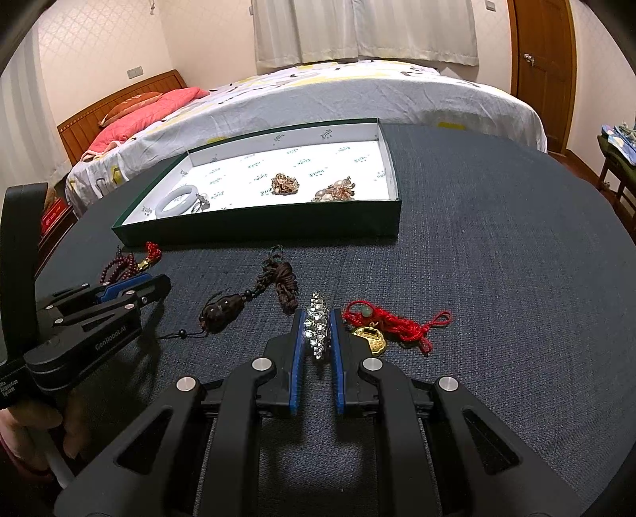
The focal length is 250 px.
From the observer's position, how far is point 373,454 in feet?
0.287

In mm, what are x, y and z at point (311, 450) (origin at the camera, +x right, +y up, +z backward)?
(-3, -97, -94)

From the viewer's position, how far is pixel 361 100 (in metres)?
0.438

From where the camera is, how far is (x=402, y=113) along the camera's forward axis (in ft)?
1.419

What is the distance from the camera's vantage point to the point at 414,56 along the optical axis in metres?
1.170

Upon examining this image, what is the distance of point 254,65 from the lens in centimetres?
149.0

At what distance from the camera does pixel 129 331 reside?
104 millimetres

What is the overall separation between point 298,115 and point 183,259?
0.430 metres

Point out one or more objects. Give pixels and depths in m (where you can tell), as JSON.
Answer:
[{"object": "red cord charm", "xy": [394, 320]}, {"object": "rhinestone brooch", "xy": [317, 330], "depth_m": 0.121}]

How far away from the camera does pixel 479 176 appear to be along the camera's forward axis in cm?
23.7

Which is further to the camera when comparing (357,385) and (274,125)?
(274,125)

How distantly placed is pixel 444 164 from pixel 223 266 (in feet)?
0.914

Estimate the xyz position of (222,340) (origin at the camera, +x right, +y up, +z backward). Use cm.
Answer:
(-6.3, -5.5, -14.6)

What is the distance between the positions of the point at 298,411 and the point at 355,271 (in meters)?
0.099

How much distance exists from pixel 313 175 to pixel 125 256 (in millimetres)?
241

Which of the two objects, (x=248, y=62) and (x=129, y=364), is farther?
(x=248, y=62)

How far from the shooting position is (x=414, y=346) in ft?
0.408
